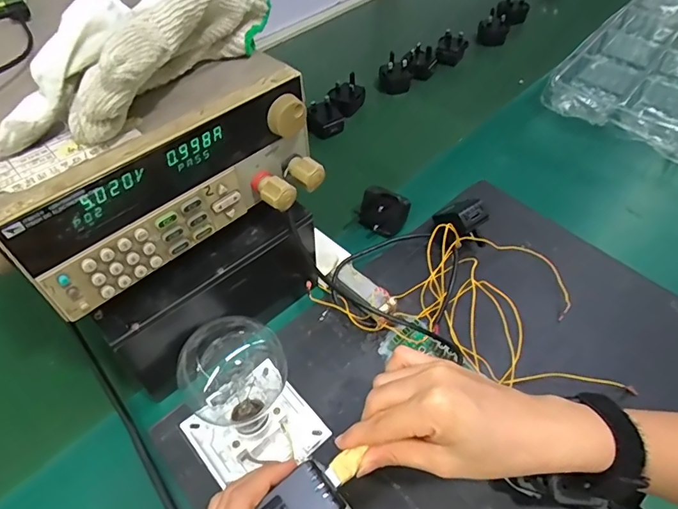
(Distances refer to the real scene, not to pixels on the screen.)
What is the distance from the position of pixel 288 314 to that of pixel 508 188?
0.340 meters

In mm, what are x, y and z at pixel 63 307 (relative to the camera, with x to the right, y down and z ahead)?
(-172, 33, 291)

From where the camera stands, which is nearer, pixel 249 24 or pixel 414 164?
pixel 249 24

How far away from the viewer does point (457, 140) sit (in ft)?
1.975

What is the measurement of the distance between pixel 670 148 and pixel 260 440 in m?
0.581

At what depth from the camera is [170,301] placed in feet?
1.103

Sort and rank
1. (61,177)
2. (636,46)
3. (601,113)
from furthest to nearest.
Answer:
(636,46) > (601,113) > (61,177)

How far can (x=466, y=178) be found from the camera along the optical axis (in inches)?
24.03

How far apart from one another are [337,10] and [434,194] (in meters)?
0.462

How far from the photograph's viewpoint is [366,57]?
961 millimetres

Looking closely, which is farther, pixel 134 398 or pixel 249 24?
pixel 134 398

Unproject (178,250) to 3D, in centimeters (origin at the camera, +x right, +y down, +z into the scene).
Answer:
(-11.4, -0.3, 32.9)

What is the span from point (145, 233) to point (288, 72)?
0.148m

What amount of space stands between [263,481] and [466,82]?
67.6 centimetres

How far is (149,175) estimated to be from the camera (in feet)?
0.973

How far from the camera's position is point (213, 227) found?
1.128 feet

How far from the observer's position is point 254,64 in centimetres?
33.6

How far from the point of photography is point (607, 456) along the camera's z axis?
267 mm

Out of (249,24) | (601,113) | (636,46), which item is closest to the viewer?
(249,24)

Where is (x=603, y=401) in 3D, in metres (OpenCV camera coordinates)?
(0.166, 0.093, 0.292)

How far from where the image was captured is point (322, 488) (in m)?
0.272

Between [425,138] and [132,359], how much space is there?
440 mm

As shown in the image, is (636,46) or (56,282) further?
(636,46)
